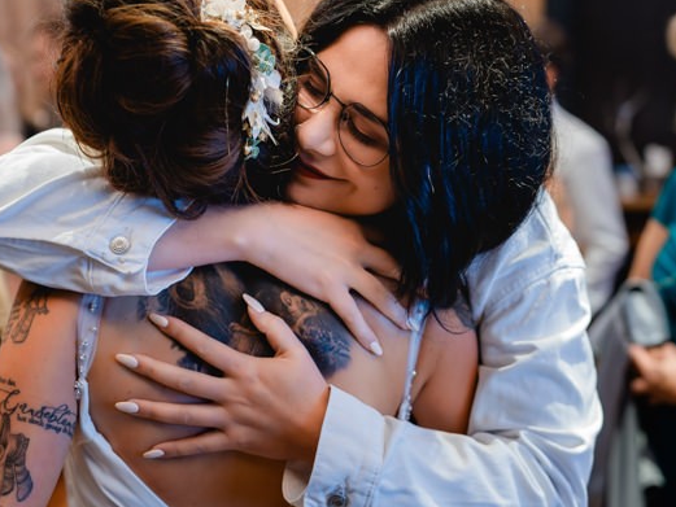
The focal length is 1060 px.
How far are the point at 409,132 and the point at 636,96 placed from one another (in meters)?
4.19

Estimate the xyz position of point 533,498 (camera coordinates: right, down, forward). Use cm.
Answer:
(23, 29, 123)

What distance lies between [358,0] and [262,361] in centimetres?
43

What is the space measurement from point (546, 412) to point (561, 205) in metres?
2.51

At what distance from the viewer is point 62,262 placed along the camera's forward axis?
1073 millimetres

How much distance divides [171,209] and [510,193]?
39cm

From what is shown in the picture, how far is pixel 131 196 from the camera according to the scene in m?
1.12

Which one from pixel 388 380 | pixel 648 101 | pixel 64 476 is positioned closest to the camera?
pixel 388 380

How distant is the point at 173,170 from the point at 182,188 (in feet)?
0.08

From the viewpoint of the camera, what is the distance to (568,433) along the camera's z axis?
1.27m

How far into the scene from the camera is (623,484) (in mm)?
2442

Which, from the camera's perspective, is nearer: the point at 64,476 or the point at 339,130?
the point at 339,130

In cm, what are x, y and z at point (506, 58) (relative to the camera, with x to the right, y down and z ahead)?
(19, -22, 117)

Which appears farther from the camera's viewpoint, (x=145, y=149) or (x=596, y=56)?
(x=596, y=56)

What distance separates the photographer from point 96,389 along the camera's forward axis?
112cm

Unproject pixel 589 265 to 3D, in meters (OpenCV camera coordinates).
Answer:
(0.86, 0.04, 3.61)

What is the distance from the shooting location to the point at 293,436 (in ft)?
3.79

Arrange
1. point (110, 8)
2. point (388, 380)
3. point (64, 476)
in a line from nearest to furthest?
point (110, 8) → point (388, 380) → point (64, 476)

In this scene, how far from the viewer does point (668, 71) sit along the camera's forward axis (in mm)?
4988

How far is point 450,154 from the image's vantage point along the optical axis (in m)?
1.15

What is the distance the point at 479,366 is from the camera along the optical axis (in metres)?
1.32

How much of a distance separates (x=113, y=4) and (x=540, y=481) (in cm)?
72

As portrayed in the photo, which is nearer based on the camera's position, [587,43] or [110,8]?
[110,8]
